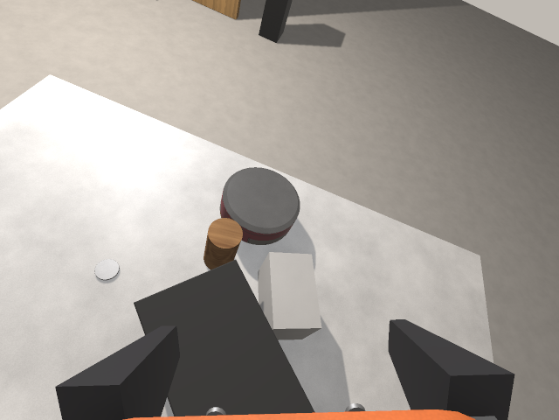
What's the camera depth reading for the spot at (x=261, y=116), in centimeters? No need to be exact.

about 155 cm

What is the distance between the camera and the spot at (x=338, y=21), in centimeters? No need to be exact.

about 238 cm

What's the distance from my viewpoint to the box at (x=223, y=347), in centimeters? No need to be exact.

about 19 cm

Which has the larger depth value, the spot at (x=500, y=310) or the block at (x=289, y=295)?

the spot at (x=500, y=310)

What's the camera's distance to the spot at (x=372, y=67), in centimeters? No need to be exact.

about 213 cm

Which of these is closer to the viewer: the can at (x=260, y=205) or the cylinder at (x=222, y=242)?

the cylinder

